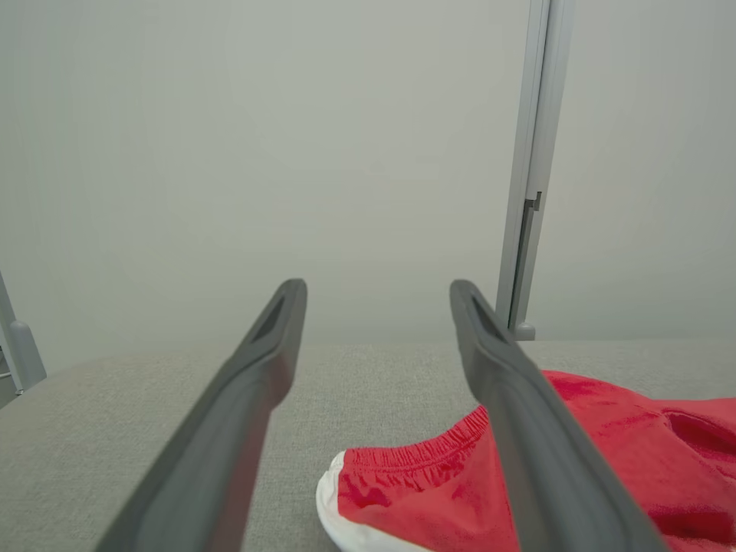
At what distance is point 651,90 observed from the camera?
0.578m

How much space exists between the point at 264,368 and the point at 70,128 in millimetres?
811

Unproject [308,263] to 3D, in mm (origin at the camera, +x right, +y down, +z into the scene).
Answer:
(-113, -25, 727)

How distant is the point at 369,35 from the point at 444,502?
2.063ft

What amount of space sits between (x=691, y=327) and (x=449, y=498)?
0.832 m

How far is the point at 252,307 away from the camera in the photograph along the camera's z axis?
76.8 cm

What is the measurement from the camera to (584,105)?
0.594m

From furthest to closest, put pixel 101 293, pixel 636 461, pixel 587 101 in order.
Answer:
pixel 101 293 → pixel 587 101 → pixel 636 461

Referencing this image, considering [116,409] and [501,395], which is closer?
[501,395]

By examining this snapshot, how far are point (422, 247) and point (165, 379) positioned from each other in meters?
0.460

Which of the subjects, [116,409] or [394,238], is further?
[394,238]

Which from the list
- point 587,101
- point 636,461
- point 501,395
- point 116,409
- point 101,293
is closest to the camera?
point 501,395

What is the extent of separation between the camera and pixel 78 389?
0.410 m

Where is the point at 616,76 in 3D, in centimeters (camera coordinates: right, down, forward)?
(40.7, -32.8, 57.4)

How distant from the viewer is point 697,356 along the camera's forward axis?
40.5 centimetres

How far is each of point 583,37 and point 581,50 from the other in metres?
0.019

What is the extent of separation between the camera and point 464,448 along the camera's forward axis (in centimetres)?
26.3

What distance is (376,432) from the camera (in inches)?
12.25

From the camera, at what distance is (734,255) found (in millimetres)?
673

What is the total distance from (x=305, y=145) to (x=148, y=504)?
64.8 centimetres

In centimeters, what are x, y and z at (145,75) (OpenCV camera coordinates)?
(-36.6, -33.0, 61.6)

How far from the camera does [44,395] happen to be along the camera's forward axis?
405 millimetres

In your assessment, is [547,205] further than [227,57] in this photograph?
Yes
